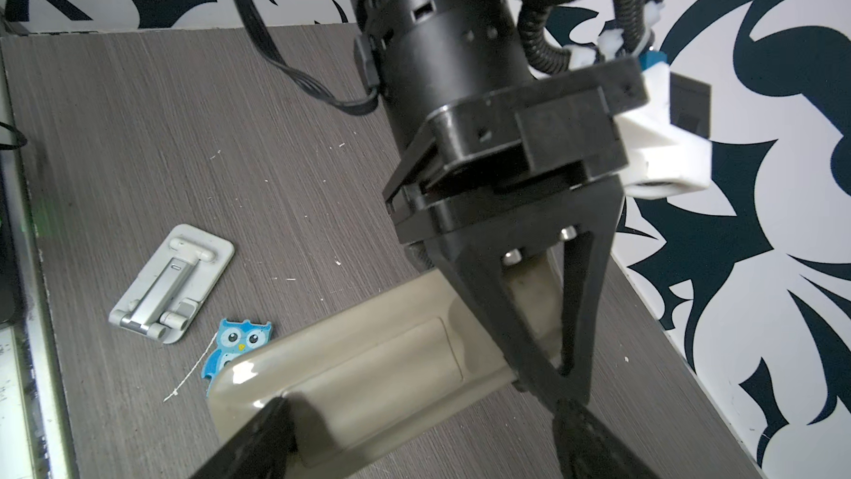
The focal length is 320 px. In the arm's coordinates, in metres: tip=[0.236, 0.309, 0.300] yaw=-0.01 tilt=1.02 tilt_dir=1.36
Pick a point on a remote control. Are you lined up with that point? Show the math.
Remote control: at (354, 376)
Where the gripper would land if lowered vertically: (409, 414)
Error right in the picture ≈ -0.019 m
Error up in the picture ≈ 0.010 m
Picture right, in the arm's axes = (cos(yaw), sin(yaw)) = (cos(-0.01), sin(-0.01)) = (1.000, -0.010)
Picture up, in the arm's axes = (-sin(yaw), cos(yaw)) = (0.010, 1.000)
Move = error right × picture right + error up × picture up = -0.019 × (1.000, -0.010) + 0.010 × (0.010, 1.000) = (-0.019, 0.010) m
Goal = tip + move = (0.236, 0.309) + (-0.019, 0.010) = (0.217, 0.319) m
Length of the move = √((-0.019)² + 0.010²) = 0.021 m
Lined up (within 0.02 m)? 0.021 ≥ 0.02, so no
